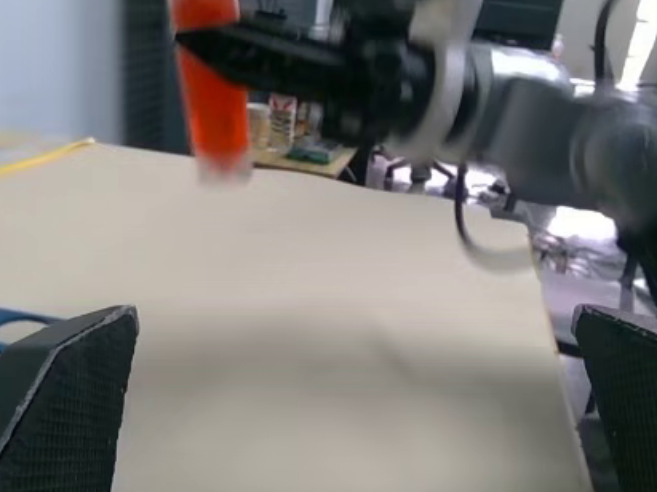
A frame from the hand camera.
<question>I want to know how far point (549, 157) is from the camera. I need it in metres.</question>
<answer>0.335 metres.</answer>
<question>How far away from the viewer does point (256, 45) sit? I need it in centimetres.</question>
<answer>28.1 centimetres.</answer>
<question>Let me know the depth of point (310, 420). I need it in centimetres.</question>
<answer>33.7 centimetres.</answer>
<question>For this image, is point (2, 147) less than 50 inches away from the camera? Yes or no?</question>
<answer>Yes.</answer>
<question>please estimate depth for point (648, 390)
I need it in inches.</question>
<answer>3.2 inches.</answer>
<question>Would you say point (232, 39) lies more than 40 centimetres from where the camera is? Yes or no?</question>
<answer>No.</answer>
